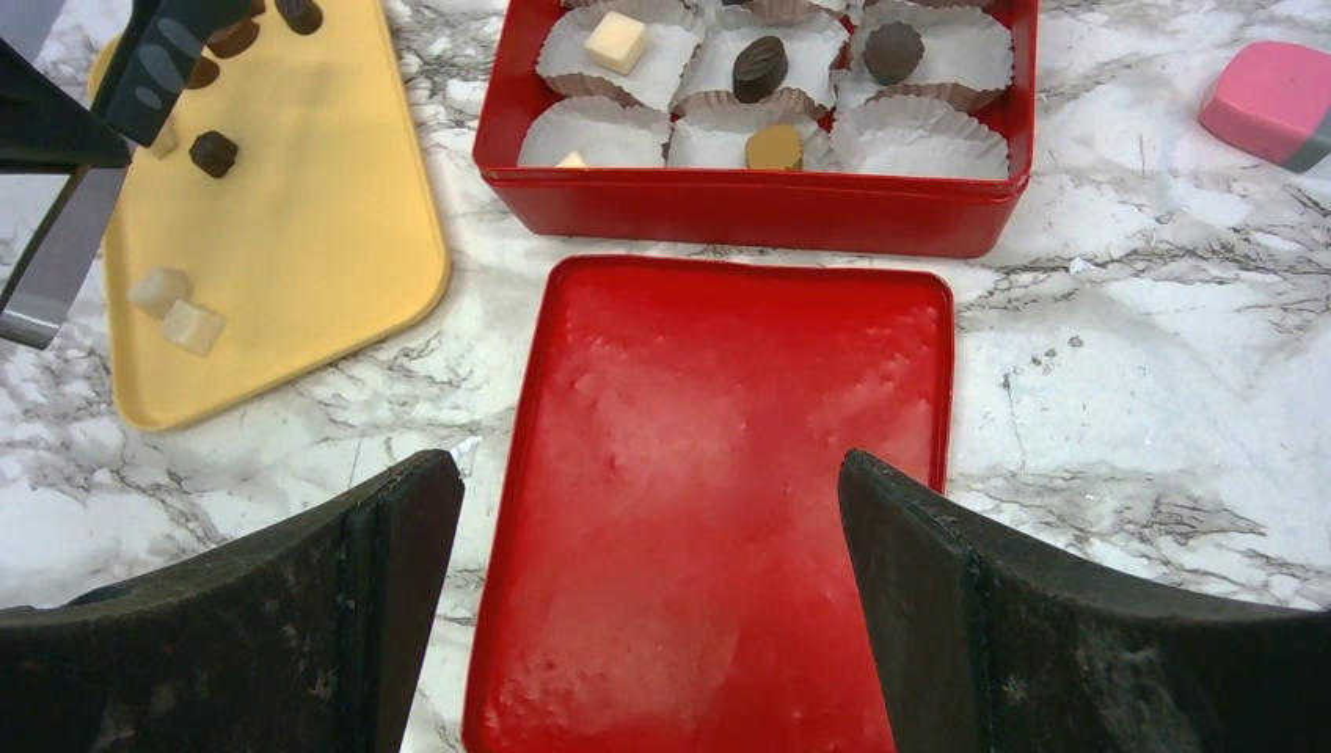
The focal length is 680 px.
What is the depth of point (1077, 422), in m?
0.295
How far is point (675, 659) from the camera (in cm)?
30.4
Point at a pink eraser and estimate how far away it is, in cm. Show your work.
Position in the image: (1272, 98)
Edges: (1256, 156), (1293, 44)
Size in the image = sqrt((1293 - 1256)^2 + (156 - 44)^2) = 118 px
Physical size: about 4.9 cm
Depth = focal length * physical size / size in the image = 680 * 4.9 / 118 = 28.2 cm
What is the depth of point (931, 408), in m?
0.308
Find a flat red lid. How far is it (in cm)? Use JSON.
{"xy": [738, 472], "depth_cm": 31.9}
